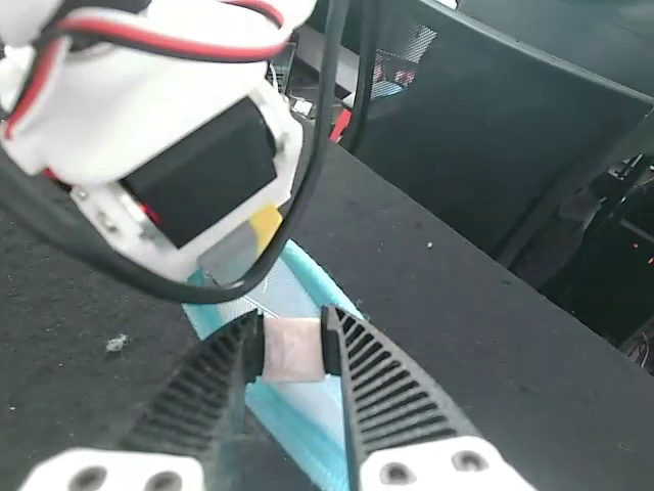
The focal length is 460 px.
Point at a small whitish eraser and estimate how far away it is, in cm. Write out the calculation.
Position in the image: (293, 345)
Endpoints: (293, 318), (293, 382)
Apparent span = 382 - 318 = 64 px
Physical span ≈ 1.8 cm
Distance from the camera = focal length × physical span / apparent span = 460 × 1.8 / 64 = 12.9 cm
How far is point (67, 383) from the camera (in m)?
0.256
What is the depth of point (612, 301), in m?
1.190
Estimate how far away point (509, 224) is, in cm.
69.6
